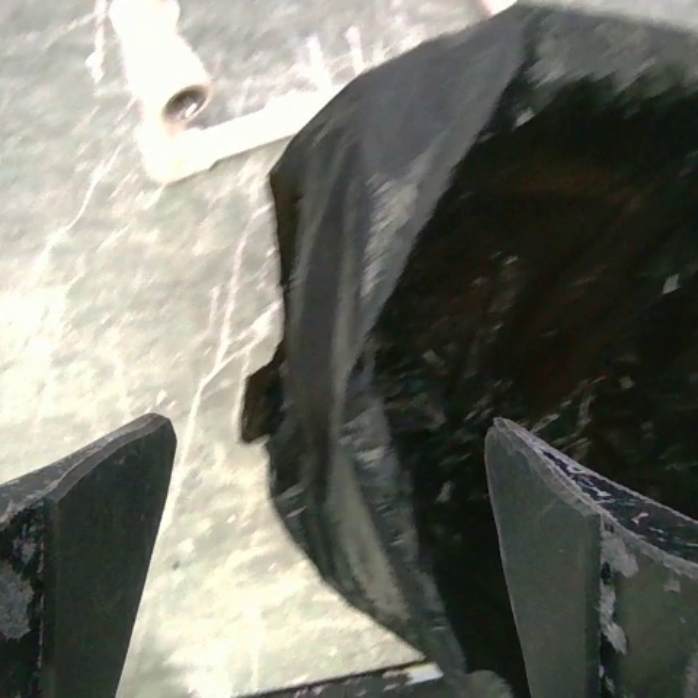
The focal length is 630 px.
Input: Please report the left/right offset of the trash bin at x=618, y=250 from the gripper.
(A) 0.156 m left
(B) 0.156 m right
Output: B
Input: From the tips of the fingers, how far forward along the approach axis is the trash bin at x=618, y=250?
(A) 0.192 m
(B) 0.515 m
(C) 0.117 m
(D) 0.314 m
Output: A
